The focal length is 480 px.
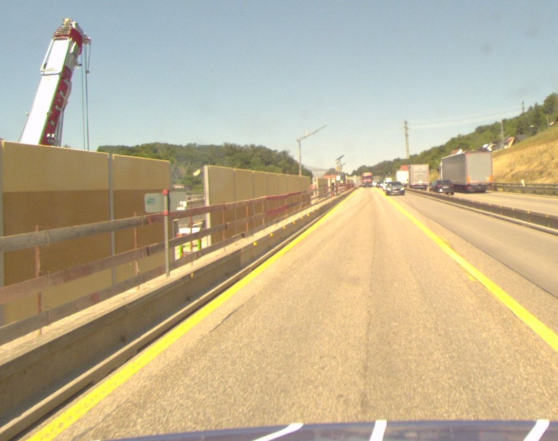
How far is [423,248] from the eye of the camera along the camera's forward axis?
10.9 metres

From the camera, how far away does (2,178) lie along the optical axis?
522 inches

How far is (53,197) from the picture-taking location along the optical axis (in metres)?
15.0

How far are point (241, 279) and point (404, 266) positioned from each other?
302cm

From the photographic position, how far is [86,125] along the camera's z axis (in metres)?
27.1

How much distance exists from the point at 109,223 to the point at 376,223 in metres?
9.12

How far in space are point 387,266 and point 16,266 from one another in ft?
19.4

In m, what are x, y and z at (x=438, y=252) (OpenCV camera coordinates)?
(3.64, 0.73, 10.25)

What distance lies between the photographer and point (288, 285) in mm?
8150

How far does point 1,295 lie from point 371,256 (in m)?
8.89

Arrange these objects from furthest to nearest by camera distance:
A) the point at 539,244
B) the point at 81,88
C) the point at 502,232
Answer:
the point at 81,88 > the point at 502,232 > the point at 539,244

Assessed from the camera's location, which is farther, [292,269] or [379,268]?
[292,269]

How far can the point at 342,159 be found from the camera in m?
46.2

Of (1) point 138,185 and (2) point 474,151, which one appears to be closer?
(1) point 138,185

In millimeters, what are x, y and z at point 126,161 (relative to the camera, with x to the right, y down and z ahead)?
(-5184, -2209, 18942)

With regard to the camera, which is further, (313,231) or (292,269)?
(313,231)

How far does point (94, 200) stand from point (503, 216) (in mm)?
13590

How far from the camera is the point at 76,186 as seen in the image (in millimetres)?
15986

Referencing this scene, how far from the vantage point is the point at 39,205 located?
14.5m

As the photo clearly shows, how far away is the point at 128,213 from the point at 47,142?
7.19m

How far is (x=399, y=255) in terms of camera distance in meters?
10.2

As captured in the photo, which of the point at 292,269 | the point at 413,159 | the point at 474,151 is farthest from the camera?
the point at 413,159

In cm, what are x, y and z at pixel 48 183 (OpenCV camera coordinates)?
(-601, -108, 1481)
